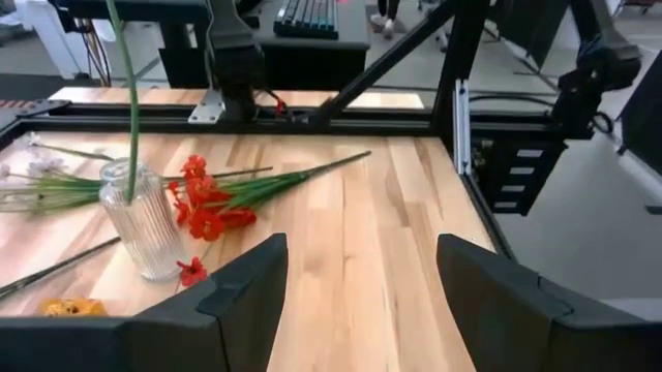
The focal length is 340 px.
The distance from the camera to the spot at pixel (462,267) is 8.9 centimetres.
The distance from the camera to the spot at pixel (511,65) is 326.2 centimetres.
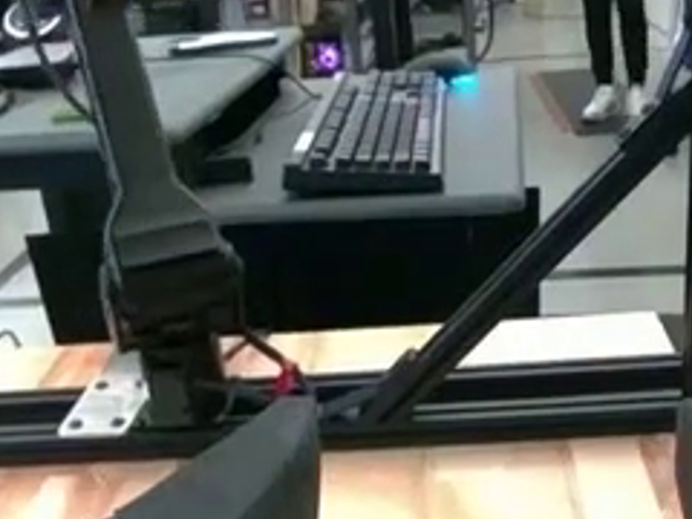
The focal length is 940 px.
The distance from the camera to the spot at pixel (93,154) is 92.5 centimetres.
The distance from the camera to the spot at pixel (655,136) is 53.5 centimetres.
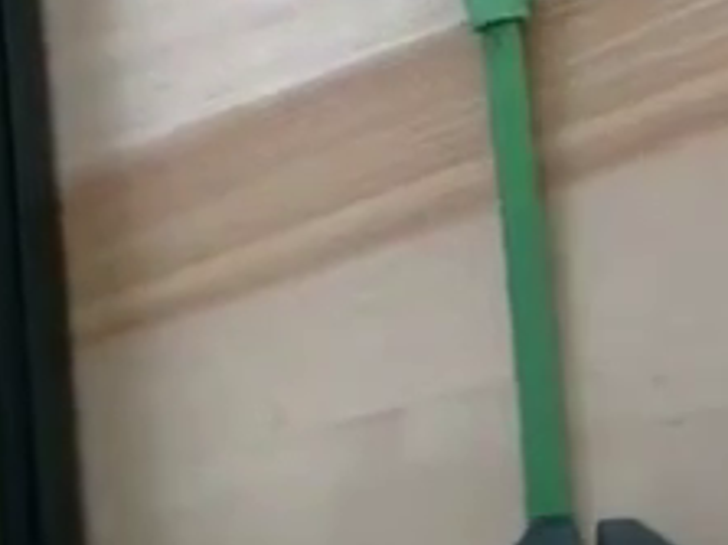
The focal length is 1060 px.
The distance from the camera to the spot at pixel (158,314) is 13.8 centimetres.
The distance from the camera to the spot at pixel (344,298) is 12.5 centimetres.
